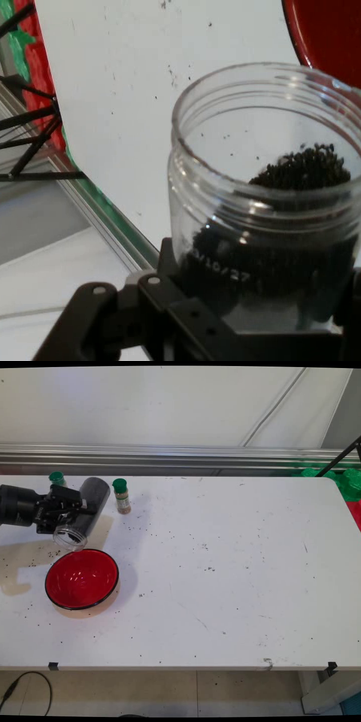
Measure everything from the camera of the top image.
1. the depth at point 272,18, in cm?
Point 272,18 sits about 31.8 centimeters away.
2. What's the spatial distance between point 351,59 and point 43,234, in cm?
Approximately 92.5 centimeters.
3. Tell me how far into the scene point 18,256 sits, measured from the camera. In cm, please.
That's 98.1 centimeters.
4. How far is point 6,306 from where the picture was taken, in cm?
Somewhere near 86.8 centimeters.
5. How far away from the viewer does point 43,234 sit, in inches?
Point 43,234 sits about 40.9 inches away.
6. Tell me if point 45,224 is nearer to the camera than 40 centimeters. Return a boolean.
false
